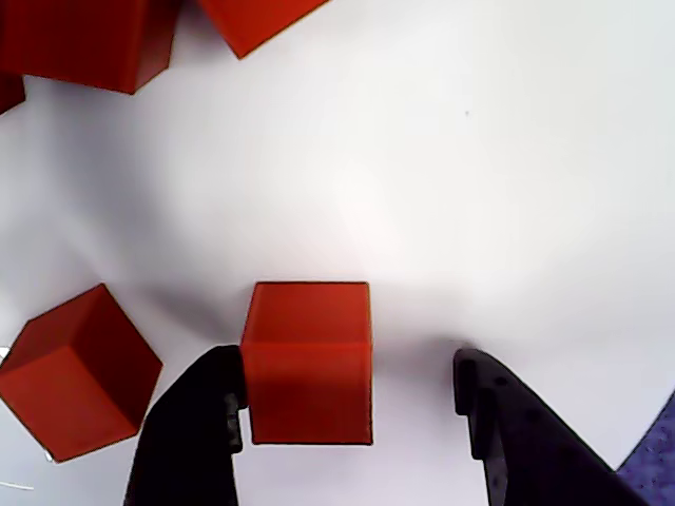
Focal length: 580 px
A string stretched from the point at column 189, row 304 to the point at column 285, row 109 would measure 0.04m.
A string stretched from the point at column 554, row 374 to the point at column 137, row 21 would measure 0.11m.
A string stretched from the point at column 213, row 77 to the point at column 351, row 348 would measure 0.05m.
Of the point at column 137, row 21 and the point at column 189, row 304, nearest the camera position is the point at column 137, row 21.
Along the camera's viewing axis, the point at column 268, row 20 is 0.07m out.
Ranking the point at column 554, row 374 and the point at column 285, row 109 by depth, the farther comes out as the point at column 554, row 374.
